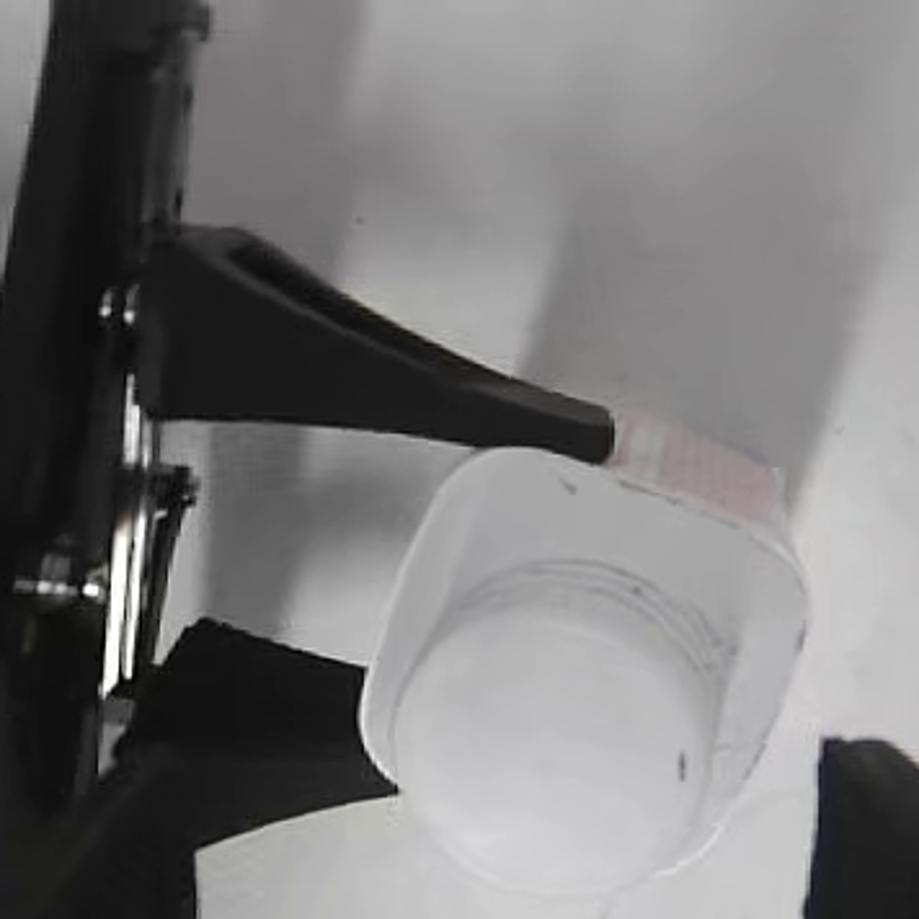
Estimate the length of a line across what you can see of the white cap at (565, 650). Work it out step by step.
Physical size ≈ 5.6 cm
Edge pixels: (395, 593), (772, 719)
Apparent size = √((772 − 395)² + (719 − 593)²) = 397 px
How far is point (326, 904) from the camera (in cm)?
31.2
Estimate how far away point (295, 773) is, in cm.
19.7
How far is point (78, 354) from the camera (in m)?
0.180
